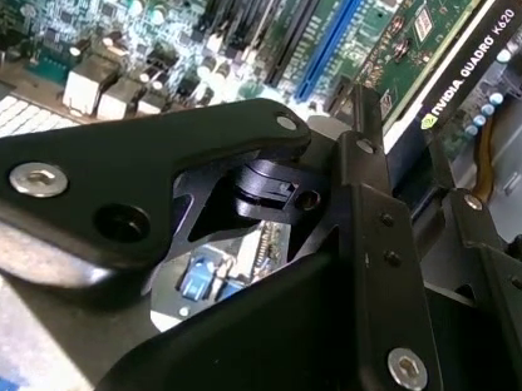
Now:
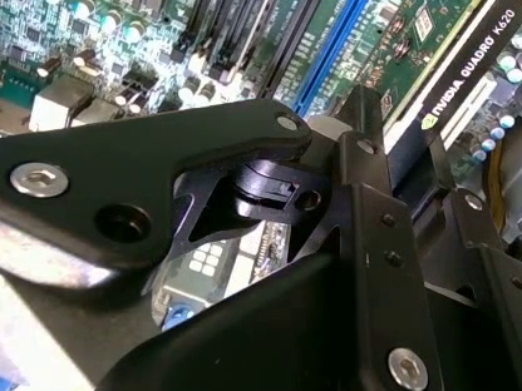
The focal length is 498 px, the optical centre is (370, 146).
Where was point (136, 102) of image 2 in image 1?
[158, 79]
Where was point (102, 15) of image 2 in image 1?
[129, 0]
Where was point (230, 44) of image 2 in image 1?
[244, 26]
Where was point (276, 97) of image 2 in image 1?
[285, 76]
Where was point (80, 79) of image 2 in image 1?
[108, 58]
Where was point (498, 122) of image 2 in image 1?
[488, 99]
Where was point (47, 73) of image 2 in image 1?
[79, 52]
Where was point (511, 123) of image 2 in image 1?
[500, 100]
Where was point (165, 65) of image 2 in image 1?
[184, 46]
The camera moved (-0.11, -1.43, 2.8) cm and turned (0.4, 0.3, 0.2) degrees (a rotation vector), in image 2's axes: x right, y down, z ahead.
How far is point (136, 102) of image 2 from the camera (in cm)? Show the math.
Match in image 1: (158, 79)
Lens distortion: small
Corrected for the turn = (158, 79) rotated by (-0.4, -0.3, -0.2) degrees = (155, 83)
Parallax in x = 155 - 136 = 19 px
Pixels from centre = 155 - 370 = -215 px
Depth = (focal length * move right - pixels from centre * move ahead) / parallax = (498 * (-0.11) - (-215) * 2.8) / 19 = (-54.78 - (-602)) / 19 = 547.22 / 19 = 28.8 cm
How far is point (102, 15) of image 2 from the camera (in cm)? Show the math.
Match in image 1: (129, 0)
Lens distortion: small
Corrected for the turn = (129, 0) rotated by (-0.4, -0.3, -0.2) degrees = (126, 4)
Parallax in x = 126 - 102 = 24 px
Pixels from centre = 126 - 370 = -244 px
Depth = (focal length * move right - pixels from centre * move ahead) / parallax = (498 * (-0.11) - (-244) * 2.8) / 24 = (-54.78 - (-683.2)) / 24 = 628.42 / 24 = 26.2 cm
